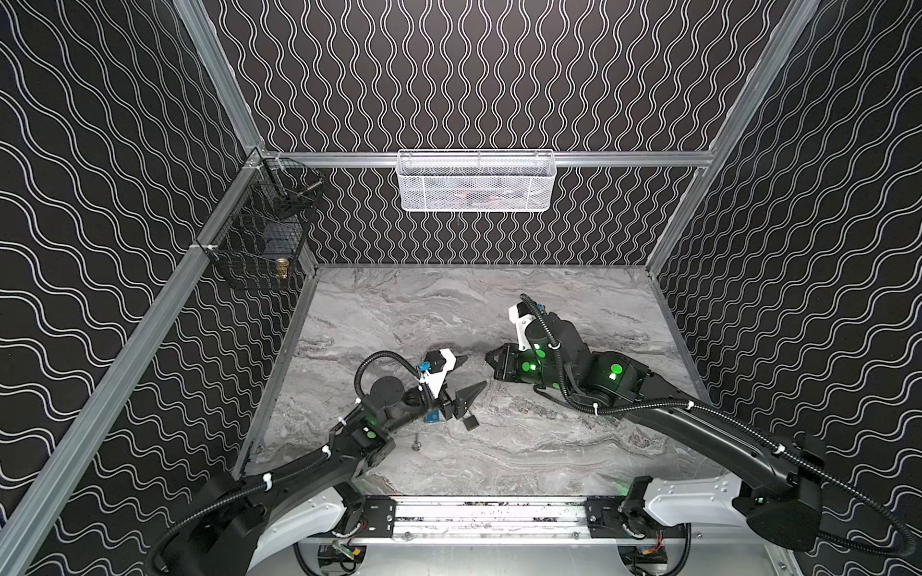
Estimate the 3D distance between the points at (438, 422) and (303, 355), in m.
0.431
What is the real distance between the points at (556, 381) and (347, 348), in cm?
68.4
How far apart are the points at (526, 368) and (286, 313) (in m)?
0.834
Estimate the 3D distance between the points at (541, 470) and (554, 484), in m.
0.038
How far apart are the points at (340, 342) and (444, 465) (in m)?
0.462
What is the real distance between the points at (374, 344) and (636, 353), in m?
0.751
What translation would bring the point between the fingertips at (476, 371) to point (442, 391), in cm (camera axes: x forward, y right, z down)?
-7.8, -6.5, 2.1
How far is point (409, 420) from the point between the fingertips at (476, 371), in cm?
16.4
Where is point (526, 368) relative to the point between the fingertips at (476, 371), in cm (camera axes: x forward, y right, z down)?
-14.3, 7.7, -3.2
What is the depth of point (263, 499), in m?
0.461
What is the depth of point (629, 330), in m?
1.068
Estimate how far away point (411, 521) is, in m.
0.769
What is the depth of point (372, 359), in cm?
54.9
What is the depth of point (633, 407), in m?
0.452
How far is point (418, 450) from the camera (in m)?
0.850
